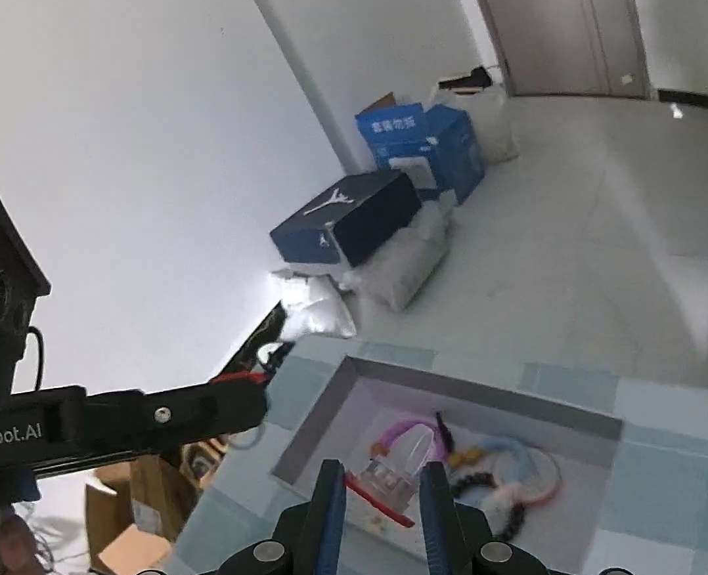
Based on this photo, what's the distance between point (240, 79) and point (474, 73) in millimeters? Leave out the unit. 807
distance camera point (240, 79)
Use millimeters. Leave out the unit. 995
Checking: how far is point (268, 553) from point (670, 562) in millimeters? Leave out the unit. 217
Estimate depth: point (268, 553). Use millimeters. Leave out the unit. 68
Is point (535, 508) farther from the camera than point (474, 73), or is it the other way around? point (474, 73)
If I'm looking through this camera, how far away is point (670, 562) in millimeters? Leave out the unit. 128
